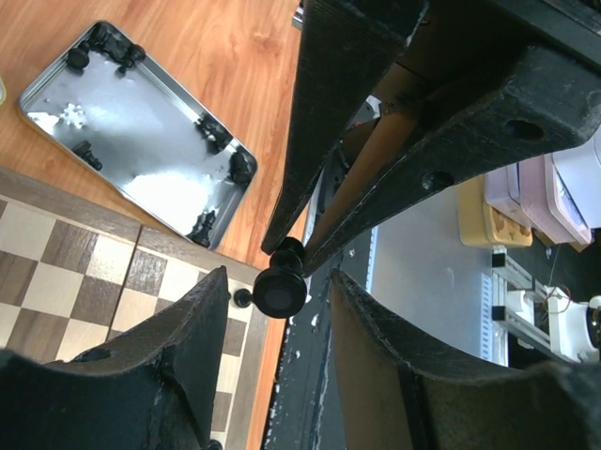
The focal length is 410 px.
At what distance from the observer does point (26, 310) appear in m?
0.248

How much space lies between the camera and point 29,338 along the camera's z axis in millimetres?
247

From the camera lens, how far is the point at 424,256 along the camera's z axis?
65.3 cm

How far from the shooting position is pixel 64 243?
0.886ft

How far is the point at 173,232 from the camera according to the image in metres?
0.354

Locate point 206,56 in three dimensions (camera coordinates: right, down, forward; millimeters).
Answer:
(-97, -174, 414)

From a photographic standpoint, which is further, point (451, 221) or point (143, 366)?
point (451, 221)

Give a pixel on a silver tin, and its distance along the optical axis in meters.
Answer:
[130,141], 0.342 meters

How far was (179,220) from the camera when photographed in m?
0.361

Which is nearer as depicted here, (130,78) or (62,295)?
(62,295)

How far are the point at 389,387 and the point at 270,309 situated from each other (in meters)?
0.081

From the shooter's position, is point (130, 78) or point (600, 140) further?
point (600, 140)

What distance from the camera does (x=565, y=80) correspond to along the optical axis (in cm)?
8.0

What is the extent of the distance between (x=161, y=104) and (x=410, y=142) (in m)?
0.314

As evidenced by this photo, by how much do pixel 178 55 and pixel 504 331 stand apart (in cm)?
76.2

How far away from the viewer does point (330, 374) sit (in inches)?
18.02

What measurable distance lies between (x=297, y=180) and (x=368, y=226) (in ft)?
0.098

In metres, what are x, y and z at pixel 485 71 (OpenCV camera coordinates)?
(0.042, -0.035, 0.093)
